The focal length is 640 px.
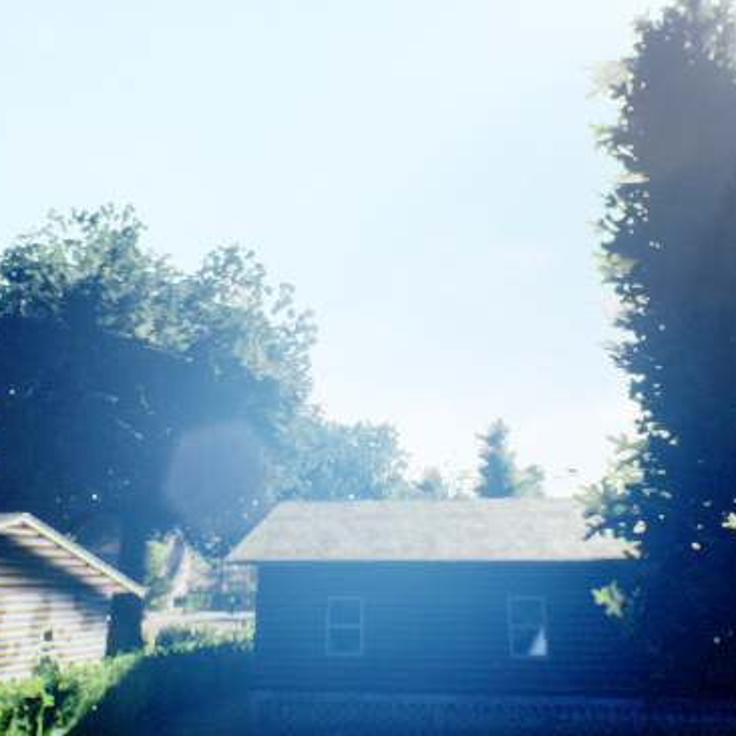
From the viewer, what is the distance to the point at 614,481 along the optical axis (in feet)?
60.1

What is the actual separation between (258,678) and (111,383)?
16537mm

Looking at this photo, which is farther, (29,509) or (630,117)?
(29,509)

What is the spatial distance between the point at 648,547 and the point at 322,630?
900 centimetres

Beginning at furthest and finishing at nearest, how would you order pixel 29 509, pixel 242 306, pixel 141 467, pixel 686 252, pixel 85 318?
1. pixel 141 467
2. pixel 29 509
3. pixel 242 306
4. pixel 85 318
5. pixel 686 252

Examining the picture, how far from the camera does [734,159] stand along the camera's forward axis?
15.1 metres

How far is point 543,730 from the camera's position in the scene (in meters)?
17.0

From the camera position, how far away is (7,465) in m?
37.3

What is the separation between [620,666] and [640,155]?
13779 millimetres

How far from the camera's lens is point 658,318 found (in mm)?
17089

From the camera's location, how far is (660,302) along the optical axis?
16.4 metres

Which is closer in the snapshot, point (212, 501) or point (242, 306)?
point (242, 306)

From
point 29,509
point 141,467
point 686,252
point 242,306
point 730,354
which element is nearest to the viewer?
point 730,354

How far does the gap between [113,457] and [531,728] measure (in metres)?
24.5

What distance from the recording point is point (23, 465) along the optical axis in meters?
35.8

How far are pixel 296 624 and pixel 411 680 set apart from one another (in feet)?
11.4

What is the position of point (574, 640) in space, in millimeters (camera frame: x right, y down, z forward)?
(5498, 7269, 17513)

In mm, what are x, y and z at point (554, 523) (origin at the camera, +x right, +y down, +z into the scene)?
(5735, 4798, 20133)

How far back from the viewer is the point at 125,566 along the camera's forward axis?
1451 inches

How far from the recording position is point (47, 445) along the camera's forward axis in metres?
36.0

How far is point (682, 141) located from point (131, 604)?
115 ft

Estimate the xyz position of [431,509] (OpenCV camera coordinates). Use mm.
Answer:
(2178, 4897, 22527)

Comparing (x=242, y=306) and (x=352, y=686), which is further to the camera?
(x=242, y=306)
